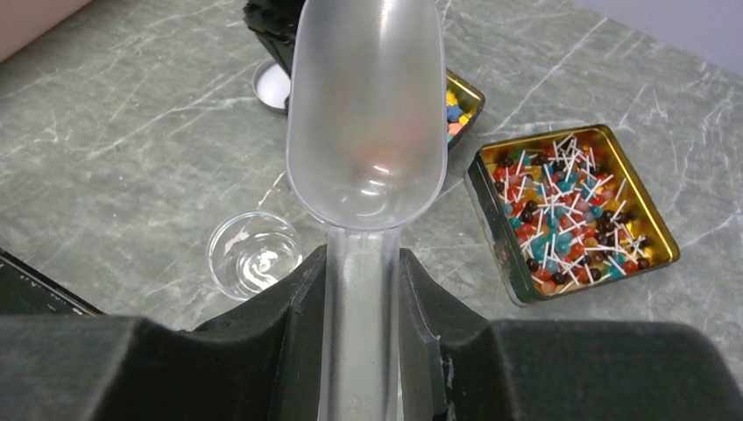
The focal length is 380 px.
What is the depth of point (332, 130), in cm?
14.0
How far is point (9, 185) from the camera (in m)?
0.404
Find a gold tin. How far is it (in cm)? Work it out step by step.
Pixel: (594, 136)
Opposite edges: (488, 239), (640, 180)
Apparent span = √((640 - 488)² + (239 - 180)²) = 163 px
Physical span ≈ 18.3 cm
Distance = focal length × physical span / apparent span = 380 × 18.3 / 163 = 42.7 cm
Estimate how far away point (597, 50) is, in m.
0.564
